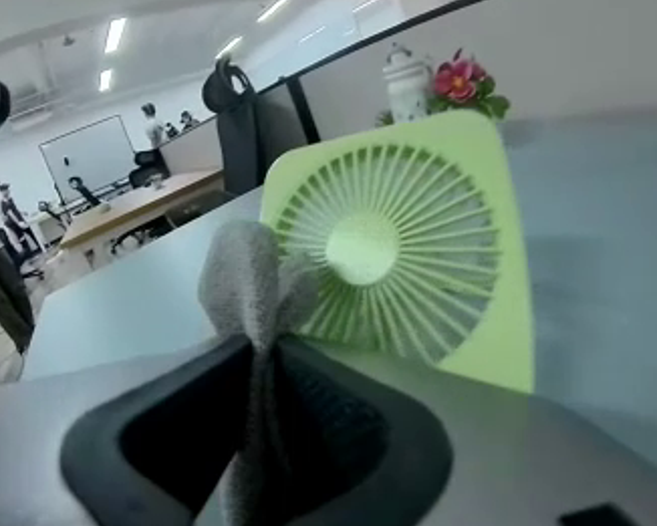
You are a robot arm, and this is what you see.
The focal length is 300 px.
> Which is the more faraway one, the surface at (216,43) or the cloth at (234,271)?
the surface at (216,43)
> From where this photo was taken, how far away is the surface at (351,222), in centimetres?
approximately 14.7 centimetres
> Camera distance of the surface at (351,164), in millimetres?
approximately 152 millimetres
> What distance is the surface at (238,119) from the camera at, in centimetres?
approximately 84.0 centimetres
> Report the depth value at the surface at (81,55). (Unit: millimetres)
approximately 2694 millimetres
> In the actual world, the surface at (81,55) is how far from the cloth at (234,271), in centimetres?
approximately 513.3 centimetres
